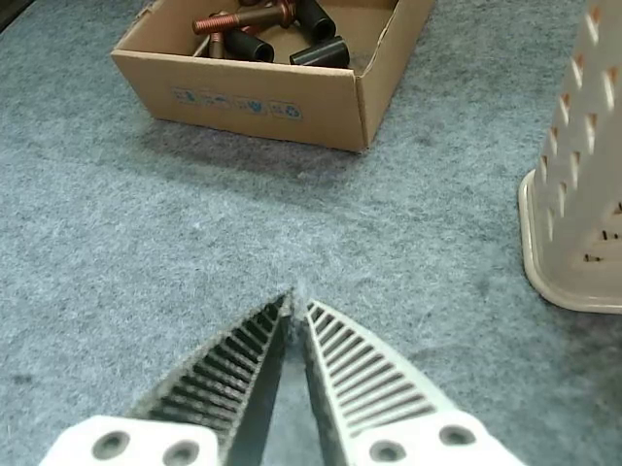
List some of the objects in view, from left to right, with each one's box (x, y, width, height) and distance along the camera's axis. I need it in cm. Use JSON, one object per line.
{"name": "brown cardboard box", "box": [112, 0, 321, 151], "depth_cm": 21.5}
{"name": "copper bolt", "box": [192, 0, 102, 35], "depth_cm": 30.5}
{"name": "copper bolt", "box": [208, 32, 17, 27], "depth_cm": 28.9}
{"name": "black plastic tube", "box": [225, 29, 49, 34], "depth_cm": 28.6}
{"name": "black plastic tube", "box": [290, 36, 60, 32], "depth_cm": 26.5}
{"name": "black plastic tube", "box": [295, 0, 41, 44], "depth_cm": 28.3}
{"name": "beige plastic basket", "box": [519, 0, 103, 314], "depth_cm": 14.5}

